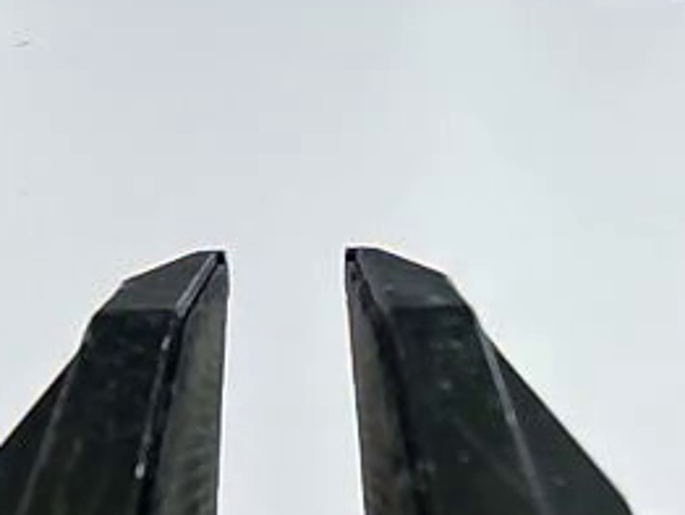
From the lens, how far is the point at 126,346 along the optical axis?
7.2cm

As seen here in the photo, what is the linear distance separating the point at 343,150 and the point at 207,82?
0.059 m

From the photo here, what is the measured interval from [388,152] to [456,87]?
0.174 feet

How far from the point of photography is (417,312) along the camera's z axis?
76mm

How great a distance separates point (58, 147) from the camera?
26.4 centimetres

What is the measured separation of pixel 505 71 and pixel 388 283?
27.6cm

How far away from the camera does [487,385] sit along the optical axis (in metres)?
0.069

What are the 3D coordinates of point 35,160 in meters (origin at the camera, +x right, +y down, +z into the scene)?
(-0.103, -0.032, 0.258)

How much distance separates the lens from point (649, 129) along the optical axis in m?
0.332

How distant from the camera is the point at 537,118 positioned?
0.322 m

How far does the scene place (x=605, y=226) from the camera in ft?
0.960

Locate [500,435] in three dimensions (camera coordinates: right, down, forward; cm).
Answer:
(1.3, 1.4, 6.5)

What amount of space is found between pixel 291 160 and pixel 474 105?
0.279 feet

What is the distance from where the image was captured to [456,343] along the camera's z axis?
73mm

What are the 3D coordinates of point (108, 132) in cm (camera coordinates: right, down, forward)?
(-8.2, -4.4, 27.3)

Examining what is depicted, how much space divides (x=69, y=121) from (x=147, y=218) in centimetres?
5.3

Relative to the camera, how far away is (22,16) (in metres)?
0.301

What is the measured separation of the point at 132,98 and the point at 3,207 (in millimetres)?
67
